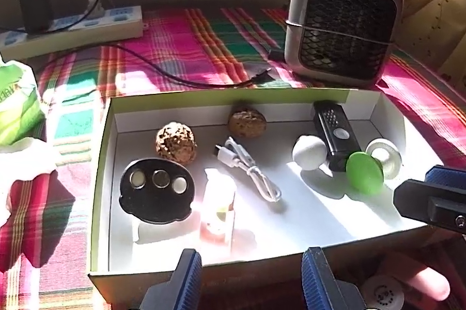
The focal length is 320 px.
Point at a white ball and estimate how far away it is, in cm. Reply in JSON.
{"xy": [309, 150], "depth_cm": 22.4}
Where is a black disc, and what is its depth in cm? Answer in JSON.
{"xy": [157, 190], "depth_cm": 18.4}
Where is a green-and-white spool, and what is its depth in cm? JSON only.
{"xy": [364, 172], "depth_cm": 21.6}
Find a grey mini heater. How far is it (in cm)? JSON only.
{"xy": [341, 23], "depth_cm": 28.6}
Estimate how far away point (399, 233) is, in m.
0.16
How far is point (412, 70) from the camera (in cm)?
42.3
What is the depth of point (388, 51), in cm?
30.0
